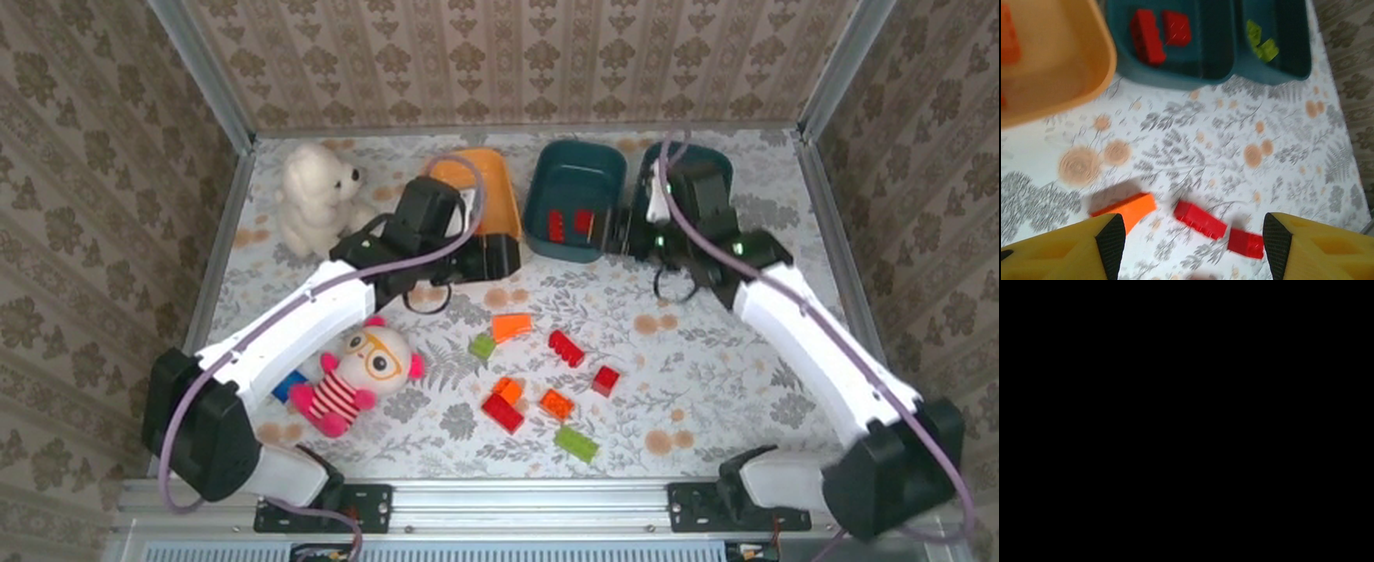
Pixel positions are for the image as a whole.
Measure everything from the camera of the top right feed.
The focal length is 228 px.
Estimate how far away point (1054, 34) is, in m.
0.243
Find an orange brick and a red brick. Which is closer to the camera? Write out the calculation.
Orange brick: at (1126, 210), depth: about 22.9 cm
Red brick: at (1200, 220), depth: about 27.3 cm
Depths: 22.9 < 27.3
Closer to the camera: orange brick
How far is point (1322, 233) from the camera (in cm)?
7.0
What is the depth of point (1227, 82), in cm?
37.3
